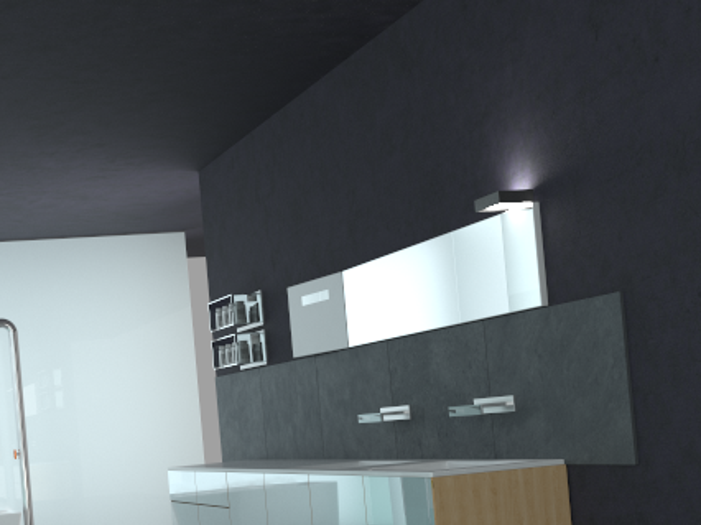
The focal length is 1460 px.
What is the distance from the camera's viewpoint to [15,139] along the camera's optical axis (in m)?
11.4

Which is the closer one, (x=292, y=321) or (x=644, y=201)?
(x=644, y=201)

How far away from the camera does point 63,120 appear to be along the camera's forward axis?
431 inches

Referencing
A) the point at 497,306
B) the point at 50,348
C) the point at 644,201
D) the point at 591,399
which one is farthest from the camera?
the point at 50,348

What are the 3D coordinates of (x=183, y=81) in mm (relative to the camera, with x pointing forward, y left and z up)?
(10156, 1154, 1244)

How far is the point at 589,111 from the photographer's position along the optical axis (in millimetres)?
7182

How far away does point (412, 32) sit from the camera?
9054 millimetres

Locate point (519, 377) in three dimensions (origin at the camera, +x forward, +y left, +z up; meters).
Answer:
(7.90, -0.89, -0.62)

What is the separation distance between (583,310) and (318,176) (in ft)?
12.4

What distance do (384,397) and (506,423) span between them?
1719 mm

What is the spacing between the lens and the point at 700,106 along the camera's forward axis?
637 cm

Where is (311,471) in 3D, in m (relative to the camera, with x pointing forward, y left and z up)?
(8.87, 0.23, -1.27)

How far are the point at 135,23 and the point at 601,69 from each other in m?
2.91

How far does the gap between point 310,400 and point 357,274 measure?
4.90 ft

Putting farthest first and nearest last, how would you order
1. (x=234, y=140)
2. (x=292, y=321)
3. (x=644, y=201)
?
1. (x=234, y=140)
2. (x=292, y=321)
3. (x=644, y=201)

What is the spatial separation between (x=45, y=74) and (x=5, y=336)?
7.69 meters

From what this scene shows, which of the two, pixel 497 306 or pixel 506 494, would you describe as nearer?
pixel 506 494

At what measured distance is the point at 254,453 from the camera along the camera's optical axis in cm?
1247

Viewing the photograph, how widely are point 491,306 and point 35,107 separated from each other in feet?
13.2

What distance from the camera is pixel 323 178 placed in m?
10.6

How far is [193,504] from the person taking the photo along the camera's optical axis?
1163 centimetres

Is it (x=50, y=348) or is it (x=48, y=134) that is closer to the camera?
(x=48, y=134)

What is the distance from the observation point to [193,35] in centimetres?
902
